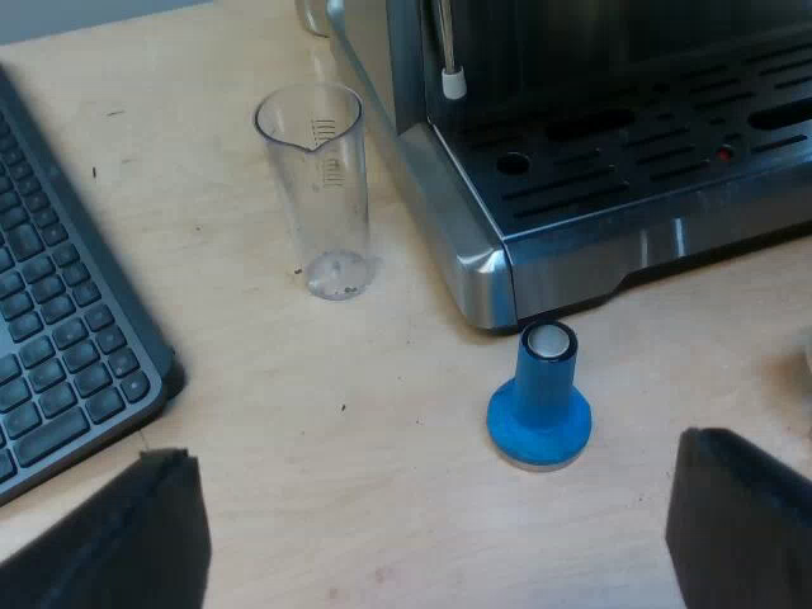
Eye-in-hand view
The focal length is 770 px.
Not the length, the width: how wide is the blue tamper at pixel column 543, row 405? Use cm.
4.2 cm.
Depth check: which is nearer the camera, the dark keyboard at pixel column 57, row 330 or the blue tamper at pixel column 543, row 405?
The blue tamper.
